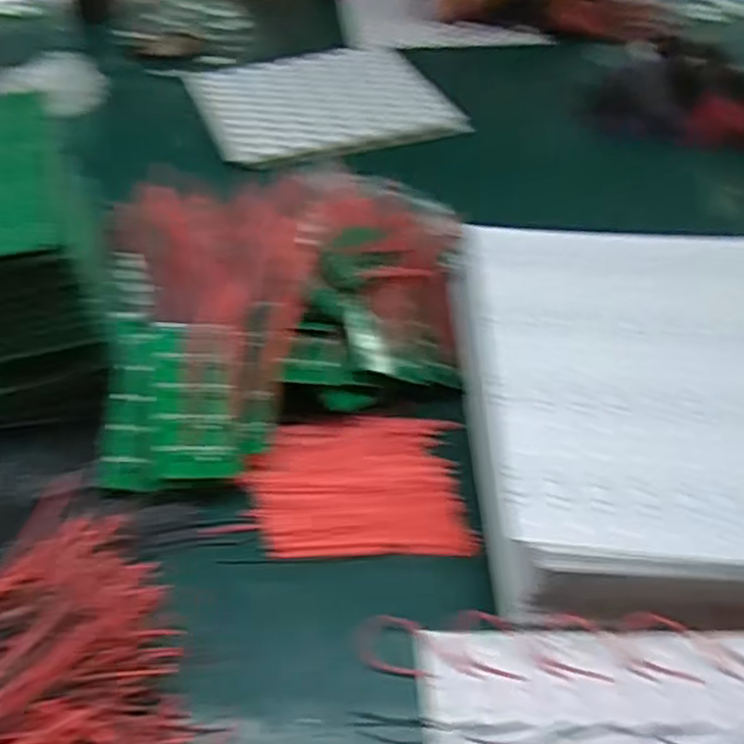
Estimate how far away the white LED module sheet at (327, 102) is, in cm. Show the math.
Endpoints: (183, 75), (471, 130)
True size ≈ 32.5 cm
Size in the image = √((471 - 183)² + (130 - 75)²) = 293 px
Focal length ≈ 720 px
Depth = focal length × true size / size in the image = 720 × 32.5 / 293 = 79.9 cm
